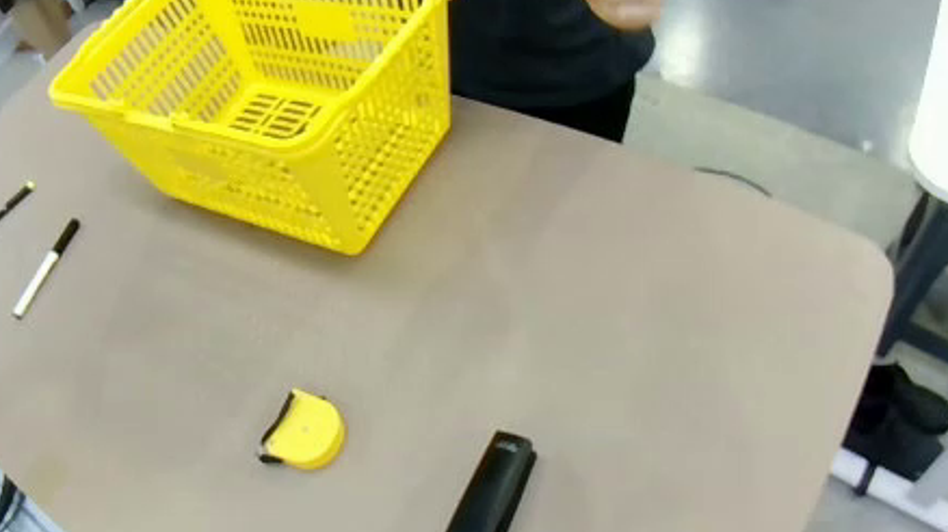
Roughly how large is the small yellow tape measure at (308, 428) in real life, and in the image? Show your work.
True span: about 6.2 cm
Edge pixels: (290, 465), (324, 398)
Span in the image = sqrt((324 - 290)^2 + (465 - 398)^2) = 75 px
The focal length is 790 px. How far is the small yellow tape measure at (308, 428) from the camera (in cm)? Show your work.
Depth = focal length * true span / span in the image = 790 * 6.2 / 75 = 65.3 cm
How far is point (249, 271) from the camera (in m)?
0.761
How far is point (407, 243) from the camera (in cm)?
72.6
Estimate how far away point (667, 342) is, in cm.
61.0
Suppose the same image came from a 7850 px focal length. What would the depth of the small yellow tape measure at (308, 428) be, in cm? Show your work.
Depth = focal length * true span / span in the image = 7850 * 6.2 / 75 = 648.9 cm
